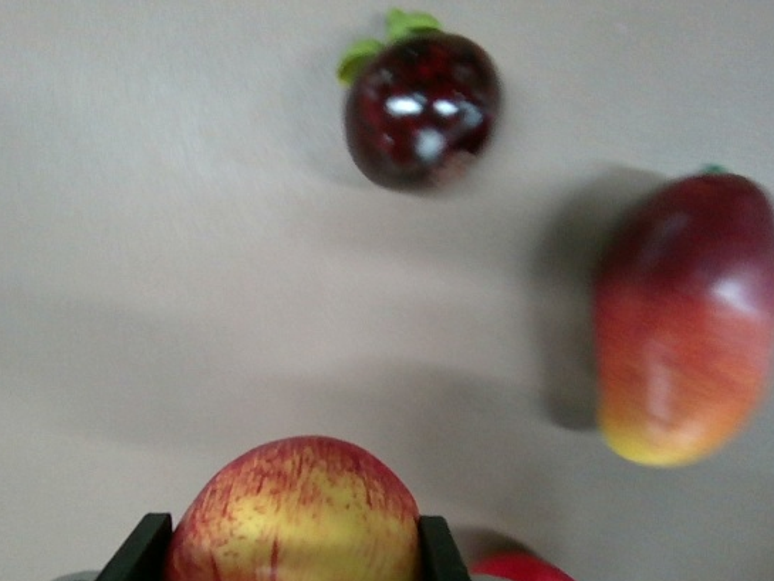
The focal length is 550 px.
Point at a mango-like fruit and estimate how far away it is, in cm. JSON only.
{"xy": [686, 333], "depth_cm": 20.3}
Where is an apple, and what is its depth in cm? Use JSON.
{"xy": [289, 546], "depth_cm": 12.2}
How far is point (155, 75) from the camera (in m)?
0.250
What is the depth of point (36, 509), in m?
0.324
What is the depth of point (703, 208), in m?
0.199
